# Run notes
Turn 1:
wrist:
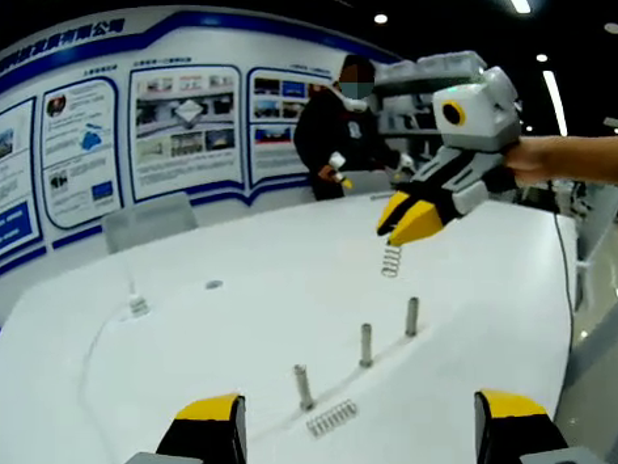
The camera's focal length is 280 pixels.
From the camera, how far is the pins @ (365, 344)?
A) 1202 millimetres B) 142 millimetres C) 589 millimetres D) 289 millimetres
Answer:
D
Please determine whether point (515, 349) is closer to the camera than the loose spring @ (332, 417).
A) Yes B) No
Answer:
B
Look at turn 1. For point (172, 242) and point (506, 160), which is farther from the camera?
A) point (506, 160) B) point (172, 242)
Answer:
B
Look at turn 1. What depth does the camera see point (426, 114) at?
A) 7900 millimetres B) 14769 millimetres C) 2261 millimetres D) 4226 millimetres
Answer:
C
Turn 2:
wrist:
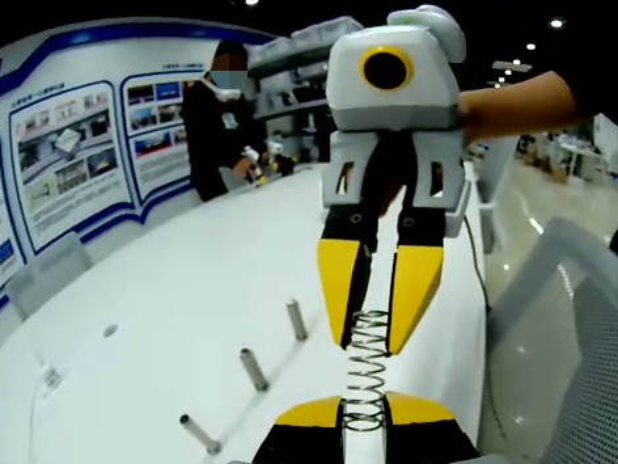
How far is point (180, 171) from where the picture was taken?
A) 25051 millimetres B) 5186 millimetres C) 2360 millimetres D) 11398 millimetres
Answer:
C
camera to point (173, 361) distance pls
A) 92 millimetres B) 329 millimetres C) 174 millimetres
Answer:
B
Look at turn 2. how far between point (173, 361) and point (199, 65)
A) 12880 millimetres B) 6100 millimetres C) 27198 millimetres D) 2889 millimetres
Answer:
D
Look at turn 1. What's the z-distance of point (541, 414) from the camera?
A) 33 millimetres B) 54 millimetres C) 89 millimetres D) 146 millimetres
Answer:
B
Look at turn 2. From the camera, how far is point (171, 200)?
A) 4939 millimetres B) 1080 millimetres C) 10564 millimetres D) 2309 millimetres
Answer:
D
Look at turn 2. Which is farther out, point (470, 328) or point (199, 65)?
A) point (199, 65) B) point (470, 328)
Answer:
A
